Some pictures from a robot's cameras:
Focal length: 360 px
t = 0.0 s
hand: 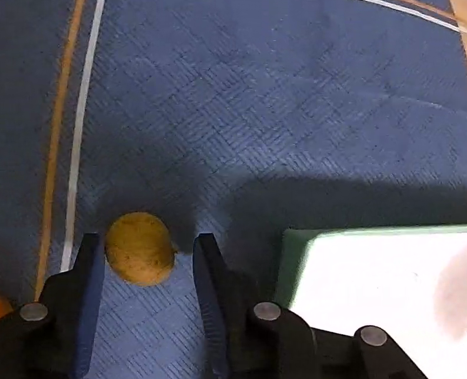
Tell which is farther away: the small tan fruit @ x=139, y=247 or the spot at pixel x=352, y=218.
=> The spot at pixel x=352, y=218.
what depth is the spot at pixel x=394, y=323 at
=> 145 mm.
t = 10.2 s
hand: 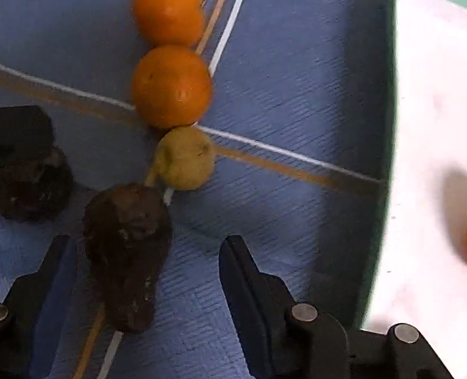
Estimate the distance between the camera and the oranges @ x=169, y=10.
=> 143 mm.
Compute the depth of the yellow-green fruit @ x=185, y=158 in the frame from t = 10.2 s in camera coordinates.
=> 135 mm.
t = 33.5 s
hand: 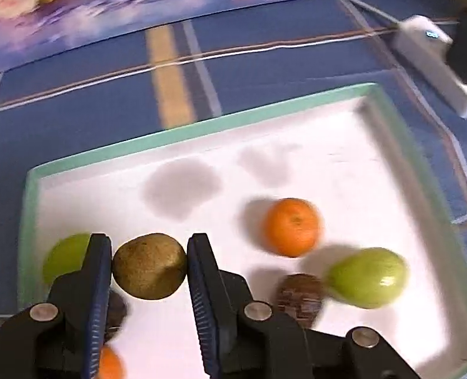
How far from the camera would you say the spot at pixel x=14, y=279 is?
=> 236 mm.
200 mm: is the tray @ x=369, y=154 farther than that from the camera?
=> Yes.
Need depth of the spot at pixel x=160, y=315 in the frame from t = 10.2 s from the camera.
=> 136 mm.
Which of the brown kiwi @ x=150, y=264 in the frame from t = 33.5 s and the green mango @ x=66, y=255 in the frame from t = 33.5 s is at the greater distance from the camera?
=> The green mango.
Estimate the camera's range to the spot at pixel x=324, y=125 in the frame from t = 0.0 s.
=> 146 mm.
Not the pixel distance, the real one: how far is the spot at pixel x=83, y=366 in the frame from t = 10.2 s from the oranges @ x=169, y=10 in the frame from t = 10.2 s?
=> 159 mm.
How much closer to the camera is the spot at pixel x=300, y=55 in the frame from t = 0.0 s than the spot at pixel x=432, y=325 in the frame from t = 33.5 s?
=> 68 mm.
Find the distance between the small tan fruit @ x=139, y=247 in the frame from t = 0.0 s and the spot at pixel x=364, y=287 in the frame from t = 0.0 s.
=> 94 mm.
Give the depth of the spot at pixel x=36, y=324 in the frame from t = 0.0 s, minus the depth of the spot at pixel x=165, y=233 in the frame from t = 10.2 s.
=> -55 mm.
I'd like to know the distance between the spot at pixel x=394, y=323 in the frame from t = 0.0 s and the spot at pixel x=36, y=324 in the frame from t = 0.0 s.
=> 144 mm.
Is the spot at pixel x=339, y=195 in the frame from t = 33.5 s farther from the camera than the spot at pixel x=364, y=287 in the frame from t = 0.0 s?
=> Yes.
